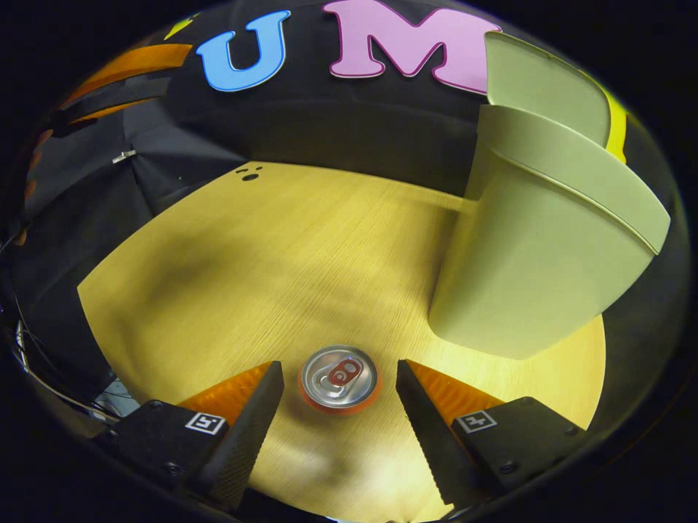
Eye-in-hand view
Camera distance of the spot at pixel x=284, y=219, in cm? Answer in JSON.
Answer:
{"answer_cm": 44.8}
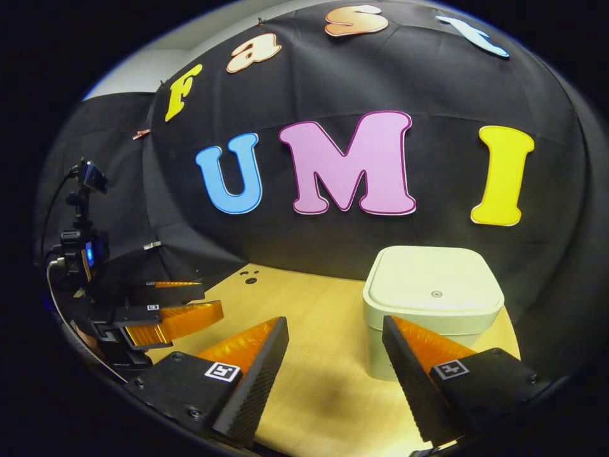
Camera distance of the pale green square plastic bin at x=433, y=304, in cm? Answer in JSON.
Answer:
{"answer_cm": 18.9}
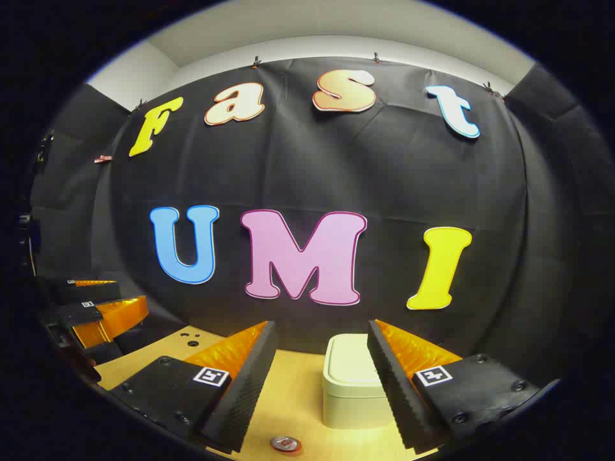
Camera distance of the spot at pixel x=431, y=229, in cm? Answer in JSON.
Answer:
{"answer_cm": 48.1}
